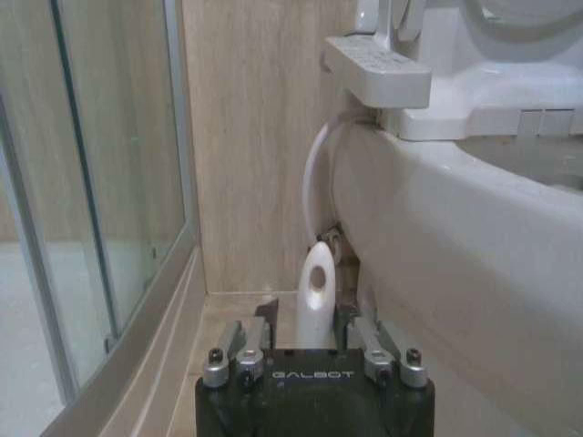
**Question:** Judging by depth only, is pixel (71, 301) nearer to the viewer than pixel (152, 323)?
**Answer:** yep

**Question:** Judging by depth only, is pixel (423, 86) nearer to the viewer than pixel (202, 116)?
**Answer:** yep

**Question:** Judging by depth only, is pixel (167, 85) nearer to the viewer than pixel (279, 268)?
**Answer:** yep

